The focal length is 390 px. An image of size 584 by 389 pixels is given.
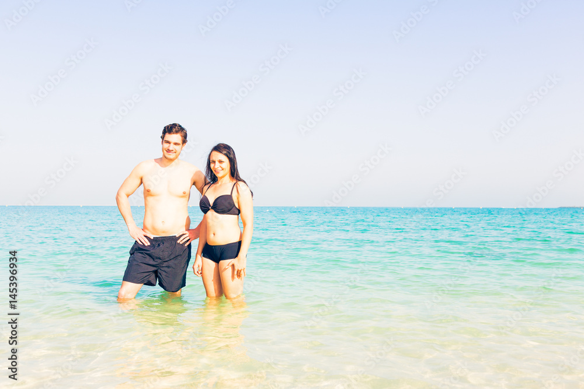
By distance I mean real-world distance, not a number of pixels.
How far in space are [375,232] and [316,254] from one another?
9597 millimetres

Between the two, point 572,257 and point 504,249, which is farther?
point 504,249

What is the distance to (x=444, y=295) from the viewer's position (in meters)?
6.05

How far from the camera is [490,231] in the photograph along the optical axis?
20.7 metres

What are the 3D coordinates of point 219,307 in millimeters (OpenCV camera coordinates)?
(-950, 1480, 5051)

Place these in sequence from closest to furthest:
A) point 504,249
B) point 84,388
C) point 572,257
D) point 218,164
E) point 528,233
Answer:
point 84,388 < point 218,164 < point 572,257 < point 504,249 < point 528,233

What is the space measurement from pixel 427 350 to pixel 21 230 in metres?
23.5

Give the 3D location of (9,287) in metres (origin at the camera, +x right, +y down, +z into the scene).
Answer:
(-4.68, 1.54, 6.40)

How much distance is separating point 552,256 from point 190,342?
33.8ft

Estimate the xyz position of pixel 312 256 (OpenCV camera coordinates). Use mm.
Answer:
(548, 1701, 10523)

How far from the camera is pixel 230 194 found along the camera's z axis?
4.60 m

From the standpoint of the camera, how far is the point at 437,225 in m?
25.7

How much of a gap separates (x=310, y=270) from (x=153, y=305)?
389 cm

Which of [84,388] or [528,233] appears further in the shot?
[528,233]

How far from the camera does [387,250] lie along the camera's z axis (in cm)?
1193

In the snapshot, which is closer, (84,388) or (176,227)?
(84,388)

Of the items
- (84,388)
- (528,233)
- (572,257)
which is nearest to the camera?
(84,388)

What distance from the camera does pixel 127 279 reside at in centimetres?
503

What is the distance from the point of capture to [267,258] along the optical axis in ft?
34.2

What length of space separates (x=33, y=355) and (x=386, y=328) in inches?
141

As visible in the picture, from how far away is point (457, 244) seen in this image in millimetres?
13727

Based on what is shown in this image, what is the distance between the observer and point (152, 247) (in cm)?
495

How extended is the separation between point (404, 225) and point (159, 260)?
77.4 feet
